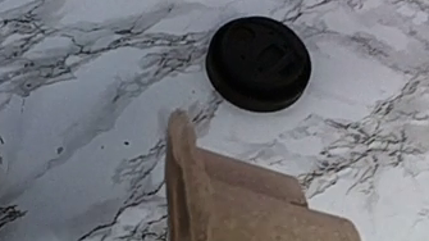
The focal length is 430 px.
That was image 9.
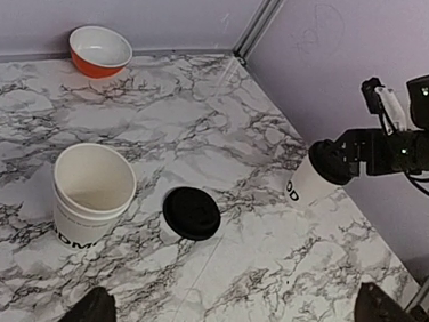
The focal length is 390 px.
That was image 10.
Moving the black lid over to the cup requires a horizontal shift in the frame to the left.
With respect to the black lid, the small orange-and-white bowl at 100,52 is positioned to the left in the frame.
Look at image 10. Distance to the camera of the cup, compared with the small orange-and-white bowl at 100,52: closer.
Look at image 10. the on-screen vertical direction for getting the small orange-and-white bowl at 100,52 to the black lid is down
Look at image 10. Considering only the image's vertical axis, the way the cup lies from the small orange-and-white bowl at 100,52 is down.
